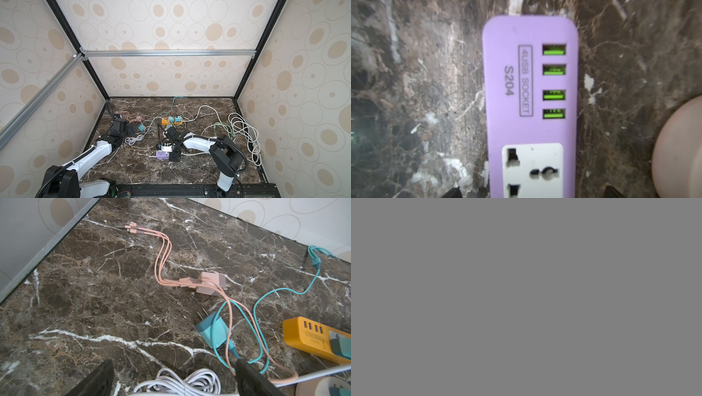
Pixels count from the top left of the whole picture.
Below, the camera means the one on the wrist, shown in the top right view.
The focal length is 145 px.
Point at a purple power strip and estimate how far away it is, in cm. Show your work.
Position in the image: (504, 118)
Endpoints: (487, 129), (576, 129)
Apparent size = 576 - 487 = 89 px
True size ≈ 4.8 cm
Distance from the camera = focal length × true size / apparent size = 145 × 4.8 / 89 = 7.8 cm
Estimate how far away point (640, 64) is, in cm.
10.9
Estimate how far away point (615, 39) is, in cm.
10.5
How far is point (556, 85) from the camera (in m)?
0.076
